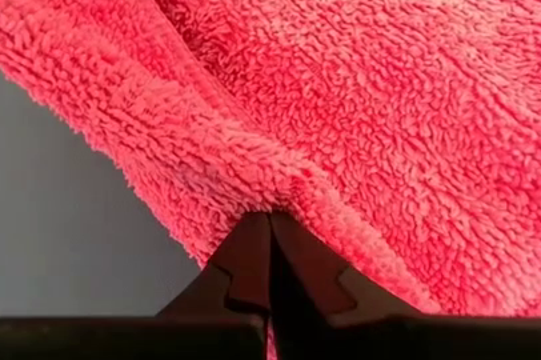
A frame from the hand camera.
The sideways correction needed to align the end effector with the bright pink terry towel at (361, 71) is 3 centimeters right.
Seen from the wrist camera, the bright pink terry towel at (361, 71) sits off the gripper axis vertically, at 4 centimeters up.
Along the tool axis, the bright pink terry towel at (361, 71) sits beyond the tool tip by 3 centimeters.
